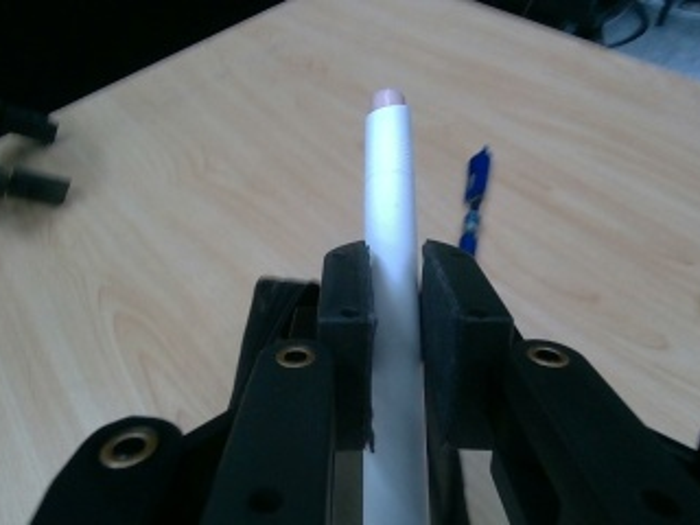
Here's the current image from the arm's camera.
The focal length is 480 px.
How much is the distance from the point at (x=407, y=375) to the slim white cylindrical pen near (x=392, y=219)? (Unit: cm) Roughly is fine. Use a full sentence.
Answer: In the real scene, the point at (x=407, y=375) and the slim white cylindrical pen near (x=392, y=219) are separated by 3 centimeters, point to point.
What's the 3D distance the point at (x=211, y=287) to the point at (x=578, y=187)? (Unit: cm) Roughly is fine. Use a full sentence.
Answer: Taking depth into account, the point at (x=211, y=287) and the point at (x=578, y=187) are 27 centimeters apart.
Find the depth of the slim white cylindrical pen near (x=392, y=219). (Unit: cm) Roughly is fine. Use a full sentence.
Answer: The z-distance from the camera to the slim white cylindrical pen near (x=392, y=219) is 10 centimeters.
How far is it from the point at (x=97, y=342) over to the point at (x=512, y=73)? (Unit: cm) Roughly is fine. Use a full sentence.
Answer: The vector from the point at (x=97, y=342) to the point at (x=512, y=73) has a length of 40 centimeters.
